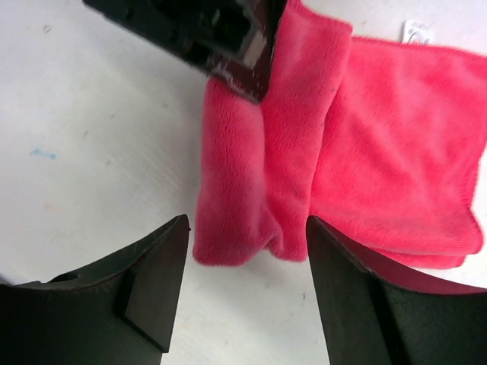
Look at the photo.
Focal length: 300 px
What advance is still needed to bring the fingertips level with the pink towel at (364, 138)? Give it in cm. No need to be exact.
~7 cm
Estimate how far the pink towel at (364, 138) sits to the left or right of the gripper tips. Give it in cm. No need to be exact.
8 cm to the right
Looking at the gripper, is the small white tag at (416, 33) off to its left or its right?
Right
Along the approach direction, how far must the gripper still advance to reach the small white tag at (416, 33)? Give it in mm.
~135 mm
